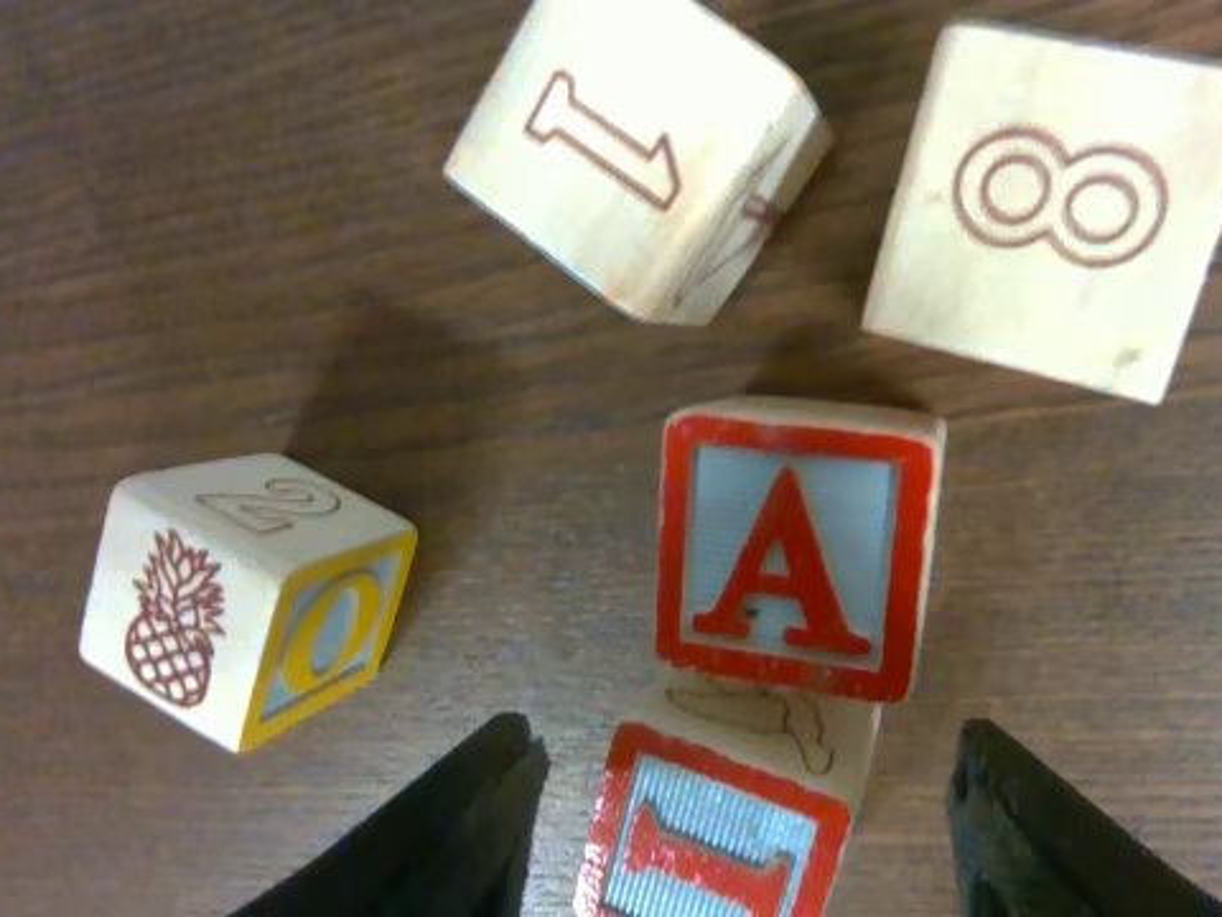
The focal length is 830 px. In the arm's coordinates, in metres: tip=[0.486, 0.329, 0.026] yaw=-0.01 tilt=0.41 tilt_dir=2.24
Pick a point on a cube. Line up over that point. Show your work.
Cube: pixel (793, 551)
Spot straight below the gripper: (736, 758)
Offset right in the image ≈ 0.006 m
Offset up in the image ≈ 0.025 m
Image right, in the arm's axes = (cos(yaw), sin(yaw)) = (cos(-0.01), sin(-0.01)) = (1.000, -0.010)
Image up, in the arm's axes = (-sin(yaw), cos(yaw)) = (0.010, 1.000)
Move = offset right × image right + offset up × image up = 0.006 × (1.000, -0.010) + 0.025 × (0.010, 1.000) = (0.006, 0.025) m
New position = tip + move = (0.486, 0.329) + (0.006, 0.025) = (0.492, 0.354) m
Distance to move = √(0.006² + 0.025²) = 0.026 m
Lined up before moving (within 0.02 m)? 0.026 ≥ 0.02, so no
